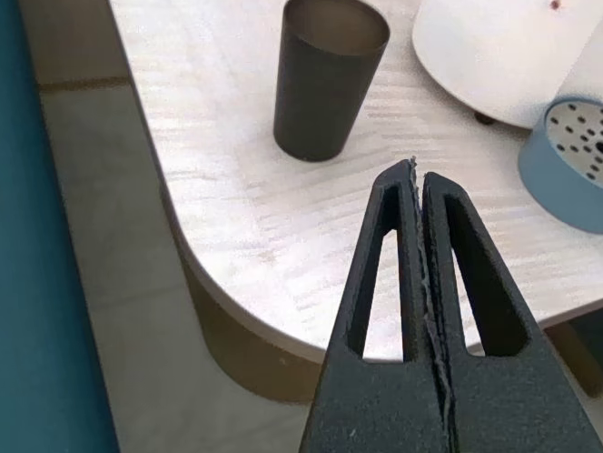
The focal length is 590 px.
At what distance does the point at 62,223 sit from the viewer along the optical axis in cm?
77.4

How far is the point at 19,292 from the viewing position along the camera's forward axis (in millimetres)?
680

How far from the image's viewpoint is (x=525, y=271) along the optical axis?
446mm

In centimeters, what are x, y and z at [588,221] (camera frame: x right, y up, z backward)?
(24.3, 0.4, -47.6)

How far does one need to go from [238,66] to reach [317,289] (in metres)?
0.238

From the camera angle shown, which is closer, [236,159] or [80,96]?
[236,159]

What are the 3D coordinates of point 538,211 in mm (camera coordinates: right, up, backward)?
(204, 13, -491)

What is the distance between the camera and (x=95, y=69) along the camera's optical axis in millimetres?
1498

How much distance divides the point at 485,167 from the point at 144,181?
103.7 centimetres

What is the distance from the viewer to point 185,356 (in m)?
1.175

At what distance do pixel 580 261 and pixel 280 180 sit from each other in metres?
0.255

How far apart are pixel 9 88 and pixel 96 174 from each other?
53.5 cm

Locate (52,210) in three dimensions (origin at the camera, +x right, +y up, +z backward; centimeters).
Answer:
(-31.0, 2.1, -76.8)

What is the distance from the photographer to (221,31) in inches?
22.11

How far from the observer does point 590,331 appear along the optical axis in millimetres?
1160

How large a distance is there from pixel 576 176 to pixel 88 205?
112.2 centimetres

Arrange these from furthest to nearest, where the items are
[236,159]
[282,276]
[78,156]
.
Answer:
[78,156]
[236,159]
[282,276]

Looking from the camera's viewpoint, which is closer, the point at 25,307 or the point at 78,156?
the point at 25,307

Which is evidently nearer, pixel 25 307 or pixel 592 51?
pixel 592 51

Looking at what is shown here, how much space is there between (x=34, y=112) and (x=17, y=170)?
0.432 ft

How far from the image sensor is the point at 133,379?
44.44 inches

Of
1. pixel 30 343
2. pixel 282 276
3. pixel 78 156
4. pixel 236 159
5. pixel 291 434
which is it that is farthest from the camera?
pixel 78 156

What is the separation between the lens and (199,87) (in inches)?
19.96
